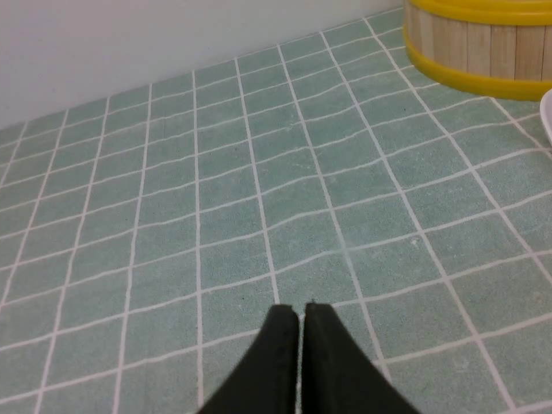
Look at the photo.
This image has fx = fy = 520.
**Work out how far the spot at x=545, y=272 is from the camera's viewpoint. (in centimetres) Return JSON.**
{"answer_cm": 26.4}

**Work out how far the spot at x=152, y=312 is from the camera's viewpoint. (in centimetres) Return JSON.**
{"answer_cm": 31.7}

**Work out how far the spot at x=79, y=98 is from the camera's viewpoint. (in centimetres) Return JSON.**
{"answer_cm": 58.8}

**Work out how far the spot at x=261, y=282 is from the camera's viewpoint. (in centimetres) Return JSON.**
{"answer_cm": 31.0}

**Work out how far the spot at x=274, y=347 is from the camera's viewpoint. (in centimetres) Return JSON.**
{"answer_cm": 9.3}

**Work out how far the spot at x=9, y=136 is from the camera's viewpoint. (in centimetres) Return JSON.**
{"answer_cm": 57.6}

